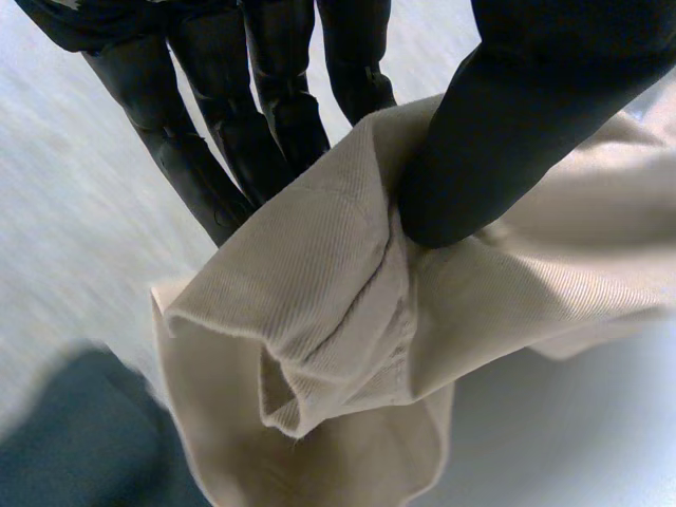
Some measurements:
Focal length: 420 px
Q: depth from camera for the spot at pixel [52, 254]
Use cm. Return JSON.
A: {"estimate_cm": 60.1}
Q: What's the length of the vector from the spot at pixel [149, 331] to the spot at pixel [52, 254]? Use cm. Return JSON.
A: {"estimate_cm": 18.3}
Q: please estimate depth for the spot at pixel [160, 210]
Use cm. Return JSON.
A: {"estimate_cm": 60.0}
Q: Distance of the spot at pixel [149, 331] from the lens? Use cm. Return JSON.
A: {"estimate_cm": 59.7}
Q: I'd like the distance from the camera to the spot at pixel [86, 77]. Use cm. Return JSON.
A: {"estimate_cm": 62.2}
